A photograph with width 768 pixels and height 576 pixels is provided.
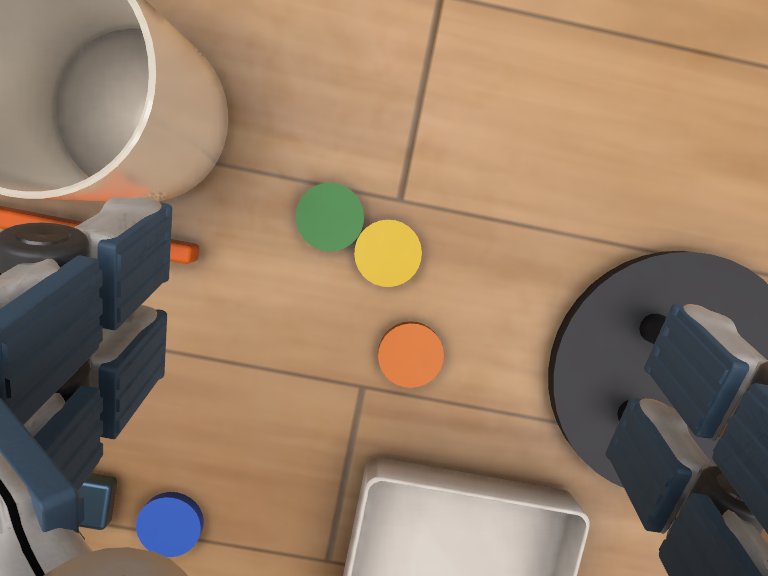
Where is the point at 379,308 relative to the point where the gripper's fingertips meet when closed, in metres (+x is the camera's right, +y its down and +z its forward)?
(-0.009, 0.001, 0.247)

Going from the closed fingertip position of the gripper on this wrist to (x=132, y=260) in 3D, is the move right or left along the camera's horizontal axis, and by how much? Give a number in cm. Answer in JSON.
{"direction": "left", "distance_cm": 5.6}

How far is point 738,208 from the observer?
1.289 ft

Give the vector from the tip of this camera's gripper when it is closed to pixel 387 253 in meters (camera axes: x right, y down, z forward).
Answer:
(-0.004, -0.035, 0.234)

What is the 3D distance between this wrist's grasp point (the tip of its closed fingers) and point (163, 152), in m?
0.195

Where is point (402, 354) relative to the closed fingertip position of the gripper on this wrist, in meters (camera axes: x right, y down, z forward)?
(0.006, 0.032, 0.243)

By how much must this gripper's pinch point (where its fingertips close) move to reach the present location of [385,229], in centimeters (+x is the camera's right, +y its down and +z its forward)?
(-0.5, -5.1, 23.2)

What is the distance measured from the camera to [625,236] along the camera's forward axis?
1.290ft

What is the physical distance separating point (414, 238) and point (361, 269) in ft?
0.131

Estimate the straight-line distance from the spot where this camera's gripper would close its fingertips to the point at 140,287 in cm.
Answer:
6.4

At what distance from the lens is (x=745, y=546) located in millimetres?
111

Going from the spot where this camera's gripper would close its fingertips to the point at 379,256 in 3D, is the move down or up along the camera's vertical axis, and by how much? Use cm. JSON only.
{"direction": "up", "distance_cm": 3.3}

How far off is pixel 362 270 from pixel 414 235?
41mm

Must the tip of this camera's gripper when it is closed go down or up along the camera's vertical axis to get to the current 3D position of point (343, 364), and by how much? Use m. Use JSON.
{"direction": "down", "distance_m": 0.039}

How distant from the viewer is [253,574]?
41.8cm

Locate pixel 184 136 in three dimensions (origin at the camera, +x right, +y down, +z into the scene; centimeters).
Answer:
(-10.2, -7.8, 30.0)

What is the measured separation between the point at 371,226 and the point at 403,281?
0.137 ft

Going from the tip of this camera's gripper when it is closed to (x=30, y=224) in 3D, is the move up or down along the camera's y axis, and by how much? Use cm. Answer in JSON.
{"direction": "up", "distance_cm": 2.5}

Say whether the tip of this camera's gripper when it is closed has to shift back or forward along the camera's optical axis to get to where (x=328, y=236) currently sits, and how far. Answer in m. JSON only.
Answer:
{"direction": "forward", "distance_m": 0.231}

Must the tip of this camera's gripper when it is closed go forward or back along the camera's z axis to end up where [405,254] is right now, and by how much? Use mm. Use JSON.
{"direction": "forward", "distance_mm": 234}
